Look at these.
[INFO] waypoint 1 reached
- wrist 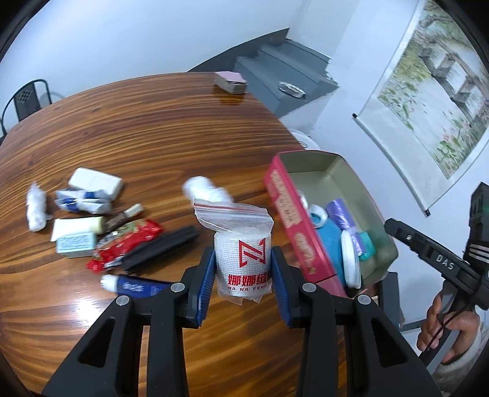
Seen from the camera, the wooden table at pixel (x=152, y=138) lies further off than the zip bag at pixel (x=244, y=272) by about 225 millimeters.
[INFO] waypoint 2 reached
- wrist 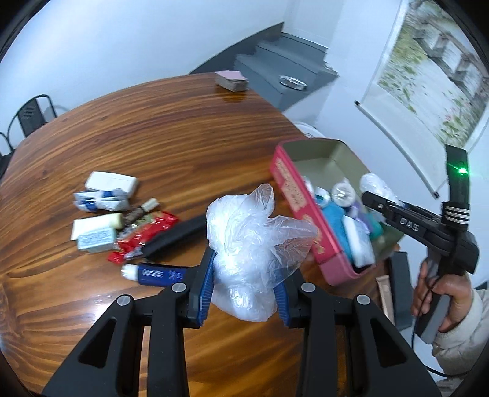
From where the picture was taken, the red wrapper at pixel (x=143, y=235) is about 213 millimeters away.
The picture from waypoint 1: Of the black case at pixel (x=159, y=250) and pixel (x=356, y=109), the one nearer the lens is the black case at pixel (x=159, y=250).
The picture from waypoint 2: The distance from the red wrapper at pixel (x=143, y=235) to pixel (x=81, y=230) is 117 millimeters.
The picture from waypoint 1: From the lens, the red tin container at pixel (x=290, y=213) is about 261 millimeters away.
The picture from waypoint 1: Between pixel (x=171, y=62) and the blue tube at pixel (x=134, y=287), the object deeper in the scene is pixel (x=171, y=62).
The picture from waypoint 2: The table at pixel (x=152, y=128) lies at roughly 368 millimeters from the camera.
